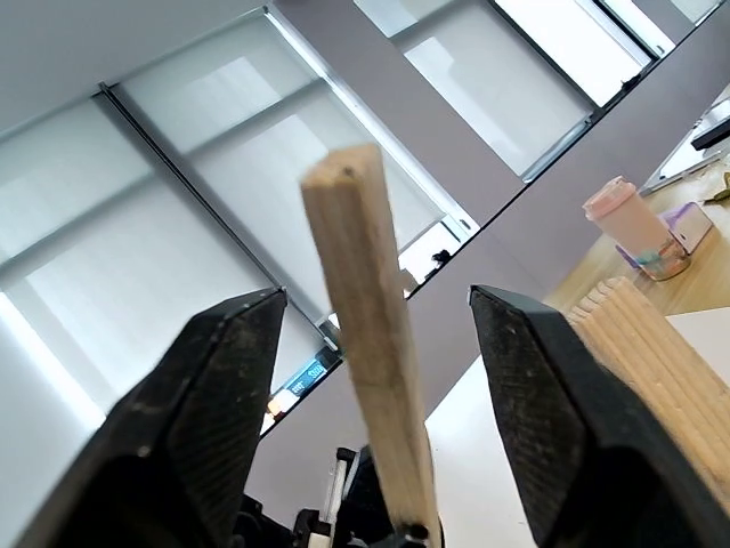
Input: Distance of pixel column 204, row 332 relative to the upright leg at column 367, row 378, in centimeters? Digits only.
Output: 3.4
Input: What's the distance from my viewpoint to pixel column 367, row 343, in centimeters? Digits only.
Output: 7.1
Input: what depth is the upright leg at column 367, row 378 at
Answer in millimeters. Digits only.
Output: 74
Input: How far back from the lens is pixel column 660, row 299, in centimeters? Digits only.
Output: 55.8
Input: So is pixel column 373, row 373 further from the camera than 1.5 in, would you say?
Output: Yes.
